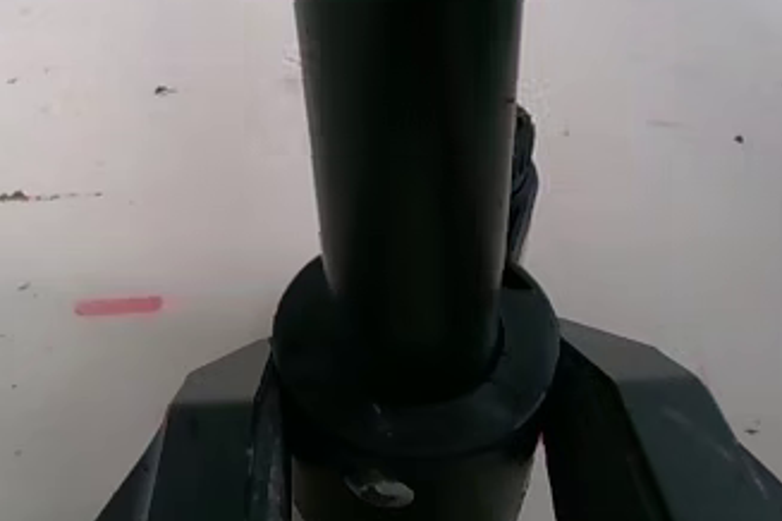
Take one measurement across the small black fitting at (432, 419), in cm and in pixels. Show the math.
Physical span ≈ 2.2 cm
Opposite edges: (286, 412), (537, 424)
Apparent span = √((537 - 286)² + (424 - 412)²) = 251 px
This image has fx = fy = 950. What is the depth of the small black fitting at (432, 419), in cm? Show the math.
Distance = focal length × physical span / apparent span = 950 × 2.2 / 251 = 8.3 cm
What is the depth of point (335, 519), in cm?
9.3
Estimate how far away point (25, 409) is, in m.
0.110
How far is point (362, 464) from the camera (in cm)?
8.1
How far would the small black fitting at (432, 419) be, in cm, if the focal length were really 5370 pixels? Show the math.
Distance = focal length × physical span / apparent span = 5370 × 2.2 / 251 = 47.1 cm
